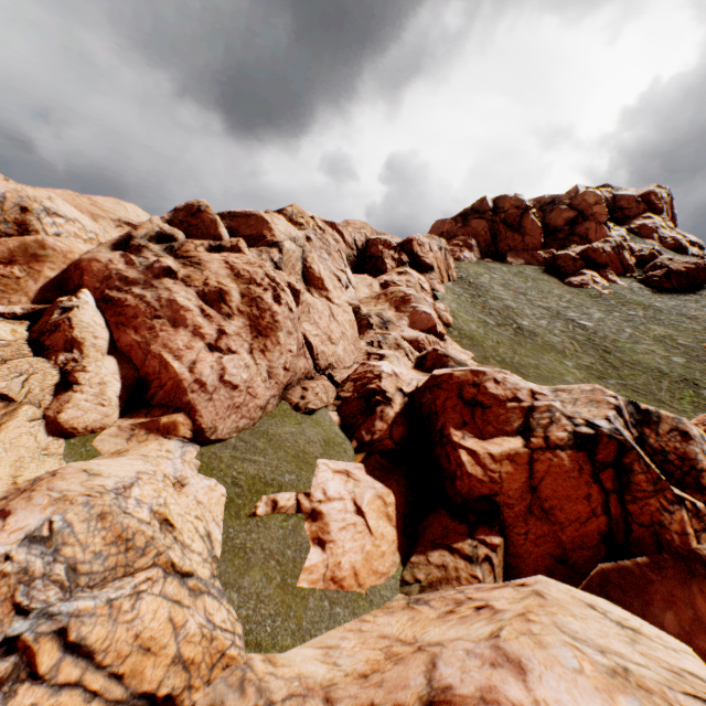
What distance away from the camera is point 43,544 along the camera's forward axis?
5445 mm

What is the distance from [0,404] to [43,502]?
5.12 meters

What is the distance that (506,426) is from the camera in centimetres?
1198

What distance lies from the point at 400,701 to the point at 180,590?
4198mm

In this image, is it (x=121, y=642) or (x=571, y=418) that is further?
(x=571, y=418)

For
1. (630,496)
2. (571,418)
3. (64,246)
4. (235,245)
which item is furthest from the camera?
(235,245)

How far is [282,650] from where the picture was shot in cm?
738

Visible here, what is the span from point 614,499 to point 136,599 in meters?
12.3

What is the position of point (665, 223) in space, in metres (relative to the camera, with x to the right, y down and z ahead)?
(60.08, -24.90, 67.81)

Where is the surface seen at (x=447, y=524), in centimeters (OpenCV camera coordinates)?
(284, 516, 1062)

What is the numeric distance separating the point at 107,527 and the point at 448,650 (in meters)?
6.14

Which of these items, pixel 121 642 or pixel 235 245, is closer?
pixel 121 642

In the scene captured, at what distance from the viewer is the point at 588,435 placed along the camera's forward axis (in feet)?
36.8

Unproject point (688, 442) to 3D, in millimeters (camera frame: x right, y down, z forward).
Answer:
(11300, 3024, 11875)

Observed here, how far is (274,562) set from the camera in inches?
340

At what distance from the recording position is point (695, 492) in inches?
434

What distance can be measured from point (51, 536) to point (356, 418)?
971 cm

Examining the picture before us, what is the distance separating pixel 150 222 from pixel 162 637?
14.4 m

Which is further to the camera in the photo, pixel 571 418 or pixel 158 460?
pixel 571 418

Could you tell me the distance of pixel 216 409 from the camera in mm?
11055

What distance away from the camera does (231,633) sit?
6.90 m

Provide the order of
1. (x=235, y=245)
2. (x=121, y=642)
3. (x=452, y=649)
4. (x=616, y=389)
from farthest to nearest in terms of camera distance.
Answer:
(x=616, y=389) → (x=235, y=245) → (x=452, y=649) → (x=121, y=642)

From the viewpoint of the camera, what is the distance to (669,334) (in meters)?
36.4
